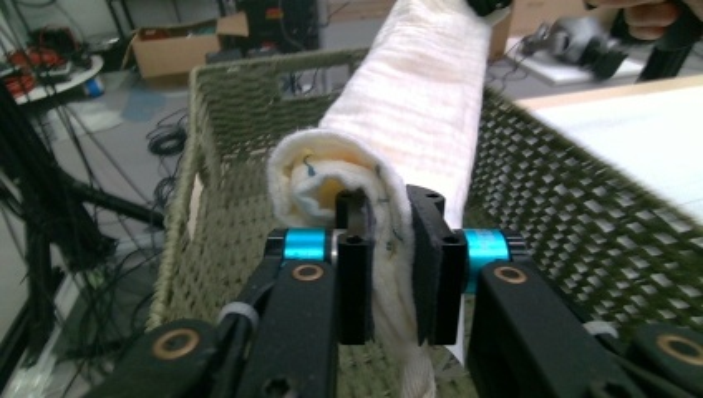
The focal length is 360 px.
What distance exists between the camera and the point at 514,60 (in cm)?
245.2

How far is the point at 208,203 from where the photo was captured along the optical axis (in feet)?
0.982

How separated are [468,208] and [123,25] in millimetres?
2963

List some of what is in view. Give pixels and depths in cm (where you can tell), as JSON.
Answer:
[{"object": "basket", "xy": [572, 224], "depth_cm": 24.3}, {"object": "towel", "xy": [415, 106]}]

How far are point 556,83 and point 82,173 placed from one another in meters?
2.572

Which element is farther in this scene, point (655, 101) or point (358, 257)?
point (655, 101)

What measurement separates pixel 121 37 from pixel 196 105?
9.176ft

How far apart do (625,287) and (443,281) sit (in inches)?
7.91

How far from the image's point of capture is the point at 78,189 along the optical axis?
104.5 cm

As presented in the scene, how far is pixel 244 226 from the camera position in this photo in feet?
1.144

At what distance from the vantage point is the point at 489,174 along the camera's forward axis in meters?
0.325

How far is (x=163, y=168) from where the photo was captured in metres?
1.634

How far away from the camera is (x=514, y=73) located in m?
2.320

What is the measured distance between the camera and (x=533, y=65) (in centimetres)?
234.3

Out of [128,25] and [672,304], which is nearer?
[672,304]

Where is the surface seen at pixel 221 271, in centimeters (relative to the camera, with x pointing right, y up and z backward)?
(-10.9, -6.0, -30.0)

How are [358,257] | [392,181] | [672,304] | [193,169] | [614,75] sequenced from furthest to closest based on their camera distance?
1. [614,75]
2. [193,169]
3. [672,304]
4. [392,181]
5. [358,257]

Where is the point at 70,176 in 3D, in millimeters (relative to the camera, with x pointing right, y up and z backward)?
(-828, 66, -1050)
